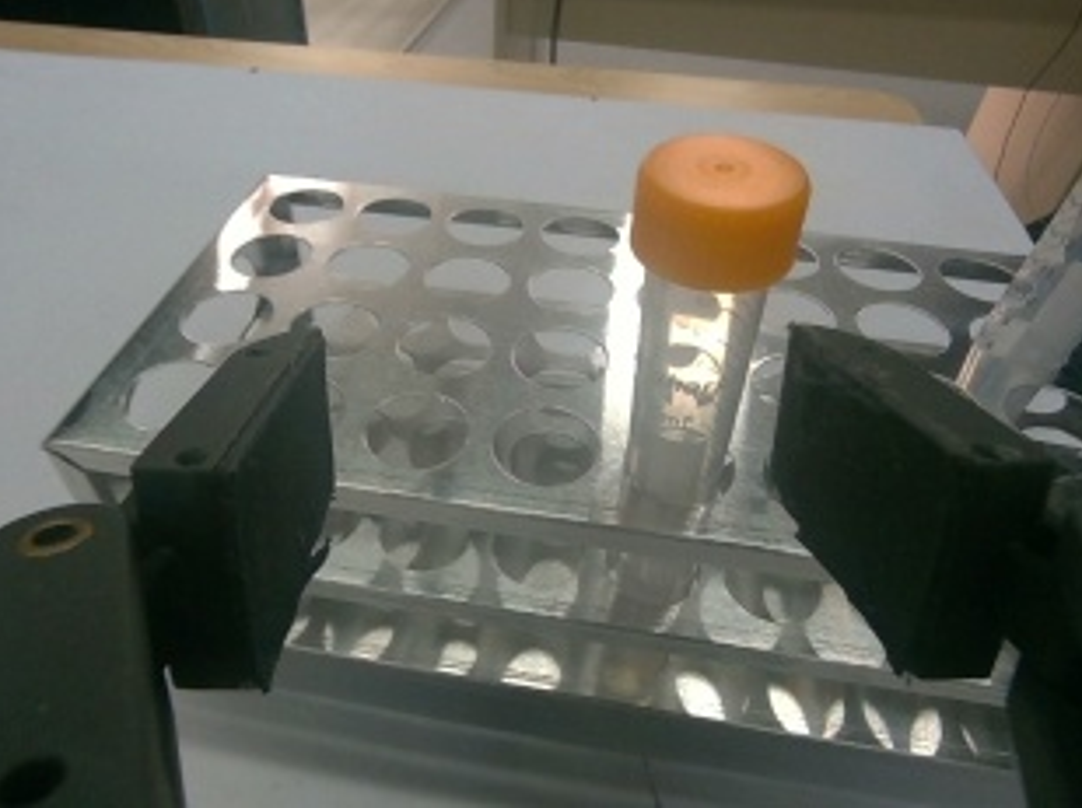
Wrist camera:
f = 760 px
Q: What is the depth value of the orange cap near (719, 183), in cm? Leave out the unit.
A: 8.9
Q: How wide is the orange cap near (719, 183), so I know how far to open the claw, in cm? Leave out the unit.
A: 1.9
